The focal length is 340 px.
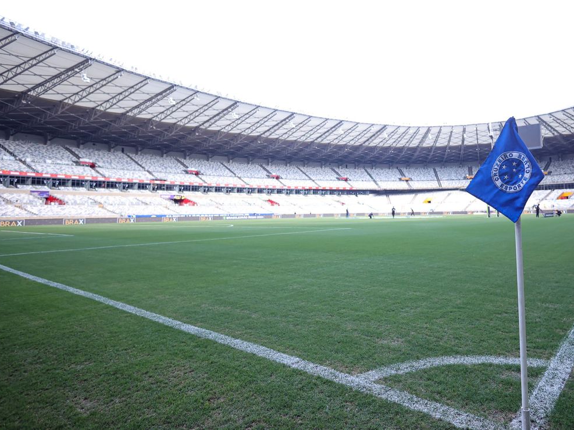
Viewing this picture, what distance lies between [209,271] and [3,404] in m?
5.17

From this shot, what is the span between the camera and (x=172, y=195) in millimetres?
58935

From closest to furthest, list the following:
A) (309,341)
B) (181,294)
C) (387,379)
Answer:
(387,379)
(309,341)
(181,294)

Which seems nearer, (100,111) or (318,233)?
(318,233)

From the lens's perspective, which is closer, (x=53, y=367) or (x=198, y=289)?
(x=53, y=367)

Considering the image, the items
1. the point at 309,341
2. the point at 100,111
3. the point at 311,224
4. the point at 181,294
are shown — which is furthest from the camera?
the point at 100,111

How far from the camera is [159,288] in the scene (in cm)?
596

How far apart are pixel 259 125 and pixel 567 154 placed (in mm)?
69651

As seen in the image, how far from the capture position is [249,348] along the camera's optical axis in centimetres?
329

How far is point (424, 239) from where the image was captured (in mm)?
13588

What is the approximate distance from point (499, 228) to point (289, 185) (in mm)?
58287

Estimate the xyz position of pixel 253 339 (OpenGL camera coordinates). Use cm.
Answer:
(-35, -129, -353)

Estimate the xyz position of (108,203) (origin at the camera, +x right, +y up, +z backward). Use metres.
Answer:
(-25.89, 1.74, -49.55)

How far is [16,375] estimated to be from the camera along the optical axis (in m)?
2.86

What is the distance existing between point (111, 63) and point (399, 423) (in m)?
39.5

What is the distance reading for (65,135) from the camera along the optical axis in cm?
5465

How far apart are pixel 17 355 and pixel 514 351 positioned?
15.2ft

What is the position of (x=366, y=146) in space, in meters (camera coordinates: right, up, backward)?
(17.67, 15.30, -74.66)

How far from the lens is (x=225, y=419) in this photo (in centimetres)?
218

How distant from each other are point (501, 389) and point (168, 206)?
185ft

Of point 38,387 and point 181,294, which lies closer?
point 38,387

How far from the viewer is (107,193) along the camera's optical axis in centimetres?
5208

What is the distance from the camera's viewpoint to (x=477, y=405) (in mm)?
2222
